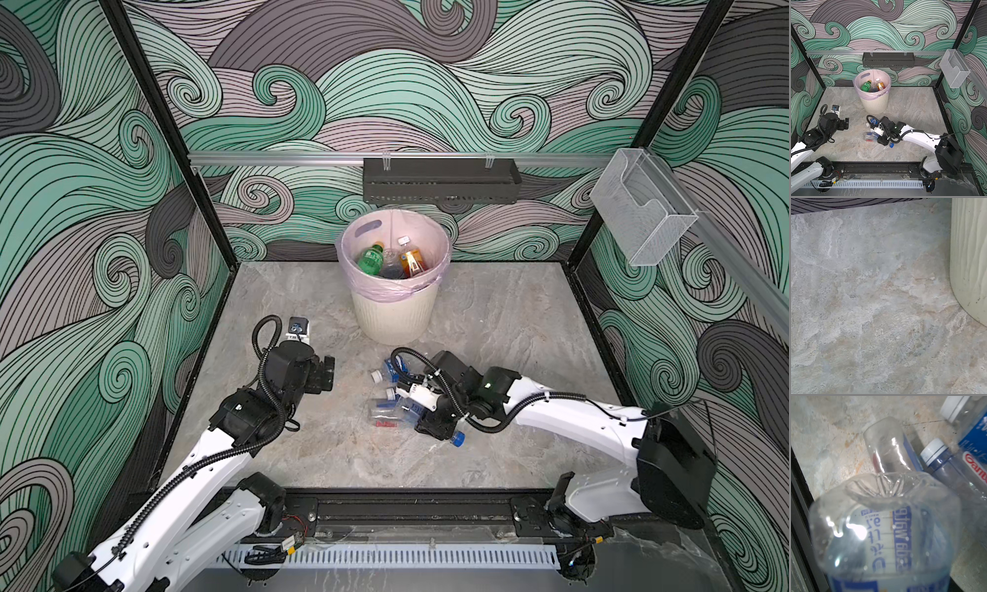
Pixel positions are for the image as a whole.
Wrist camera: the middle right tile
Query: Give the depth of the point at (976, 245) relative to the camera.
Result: Around 10.5 inches
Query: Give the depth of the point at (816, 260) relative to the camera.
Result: Around 18.8 inches
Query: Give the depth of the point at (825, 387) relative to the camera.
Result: Around 12.7 inches
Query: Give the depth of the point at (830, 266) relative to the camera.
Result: Around 18.2 inches
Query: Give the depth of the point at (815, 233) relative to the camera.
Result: Around 20.6 inches
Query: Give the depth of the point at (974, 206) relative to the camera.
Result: Around 9.6 inches
